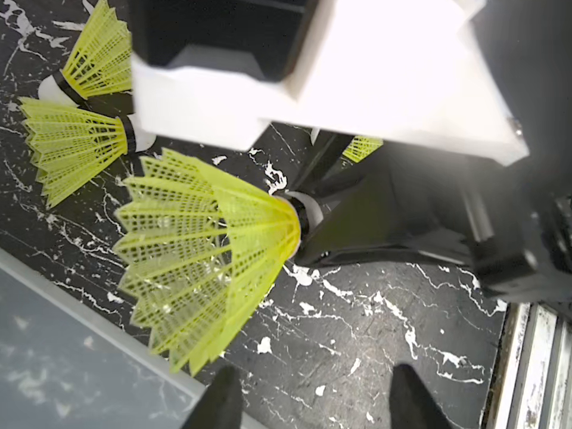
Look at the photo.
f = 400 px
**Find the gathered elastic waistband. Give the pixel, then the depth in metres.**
I can't tell, because I don't see any gathered elastic waistband.

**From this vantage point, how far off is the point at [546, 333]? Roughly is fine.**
Roughly 0.36 m from the viewpoint.

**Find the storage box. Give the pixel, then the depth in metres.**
[8, 406], 0.26 m

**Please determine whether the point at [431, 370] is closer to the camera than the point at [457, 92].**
No

